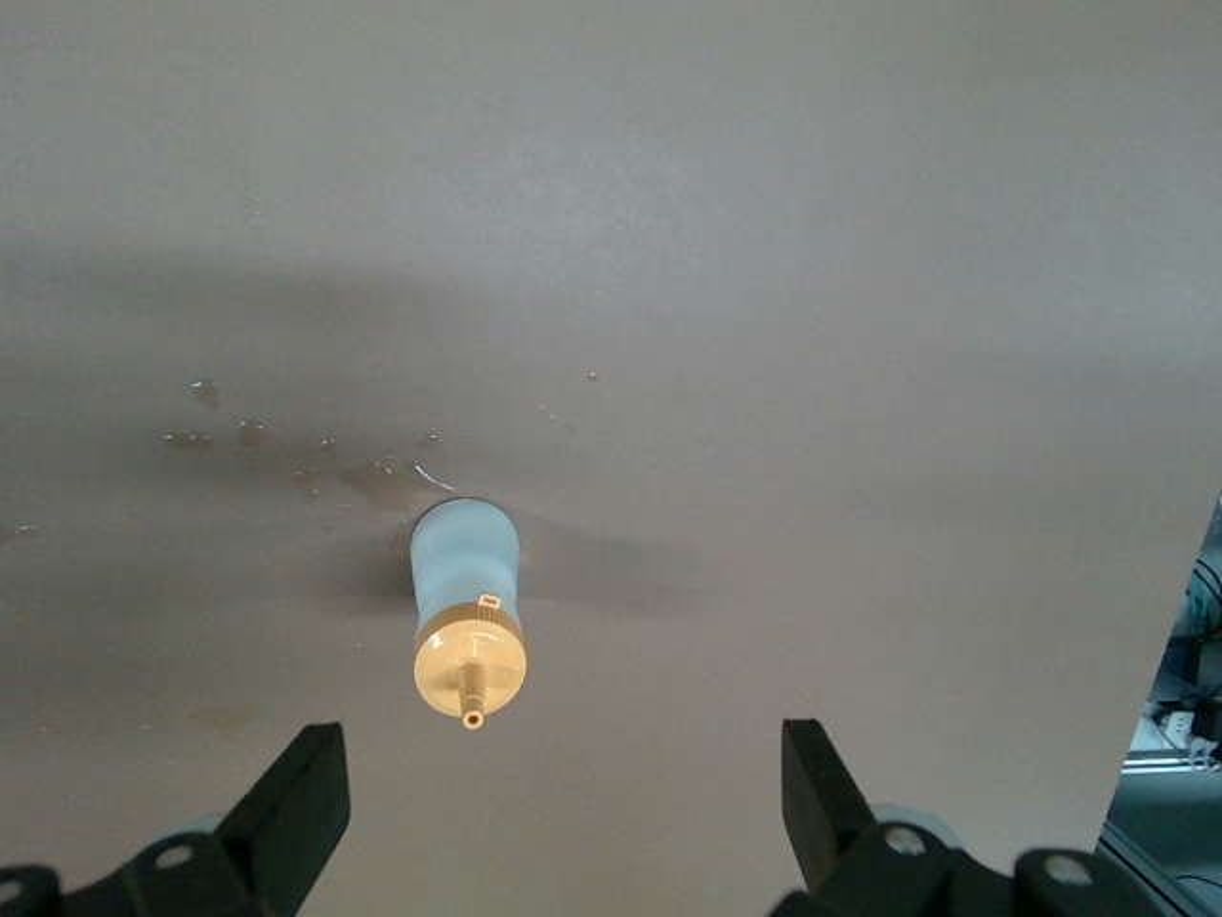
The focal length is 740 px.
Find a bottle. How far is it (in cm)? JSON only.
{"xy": [464, 543], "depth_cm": 44.1}
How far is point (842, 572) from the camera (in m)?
0.574
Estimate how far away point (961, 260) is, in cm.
52.4
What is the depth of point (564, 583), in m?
0.526
